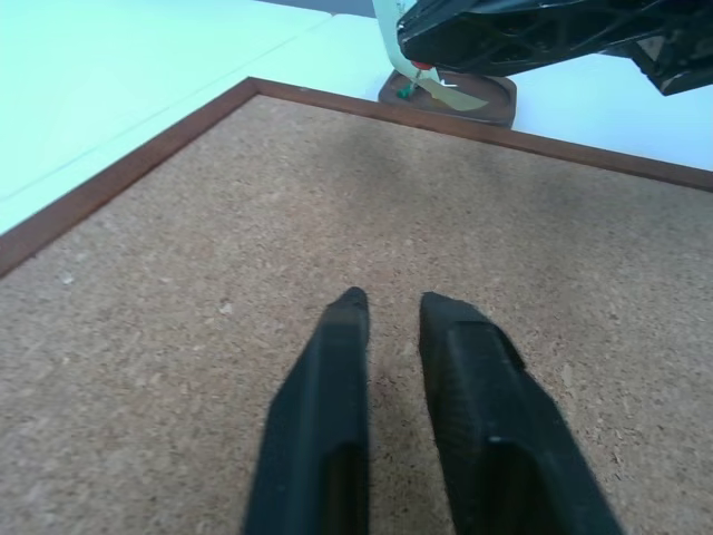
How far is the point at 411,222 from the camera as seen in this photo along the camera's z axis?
0.186m

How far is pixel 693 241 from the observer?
18.7cm

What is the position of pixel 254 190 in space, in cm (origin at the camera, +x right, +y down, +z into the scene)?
(-4.7, -3.7, 19.7)

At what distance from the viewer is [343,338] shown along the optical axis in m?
0.080

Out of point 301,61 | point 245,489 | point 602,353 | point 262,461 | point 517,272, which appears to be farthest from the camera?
point 301,61

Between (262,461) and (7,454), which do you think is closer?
(262,461)

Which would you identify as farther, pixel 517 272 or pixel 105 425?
pixel 517 272

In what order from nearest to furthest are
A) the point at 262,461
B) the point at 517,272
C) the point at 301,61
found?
the point at 262,461
the point at 517,272
the point at 301,61

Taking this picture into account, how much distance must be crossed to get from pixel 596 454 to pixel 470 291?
6.4 centimetres

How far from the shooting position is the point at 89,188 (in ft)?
0.615

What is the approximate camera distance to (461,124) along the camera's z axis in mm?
251

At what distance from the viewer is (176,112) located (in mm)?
279

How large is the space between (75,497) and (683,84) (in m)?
0.197

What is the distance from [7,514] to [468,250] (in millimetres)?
159

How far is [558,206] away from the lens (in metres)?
0.200

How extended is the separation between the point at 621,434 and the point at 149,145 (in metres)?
0.229

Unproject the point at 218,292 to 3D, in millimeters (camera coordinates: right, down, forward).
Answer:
(-48, 7, 151)

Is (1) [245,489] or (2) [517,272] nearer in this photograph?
(1) [245,489]

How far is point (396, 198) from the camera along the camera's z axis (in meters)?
0.198

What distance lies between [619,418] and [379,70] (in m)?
0.307

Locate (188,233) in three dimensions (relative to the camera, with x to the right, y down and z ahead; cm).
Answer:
(-6.7, -1.6, 17.3)

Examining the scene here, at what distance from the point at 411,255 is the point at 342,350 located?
9.9 centimetres

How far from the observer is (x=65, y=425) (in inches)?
4.49
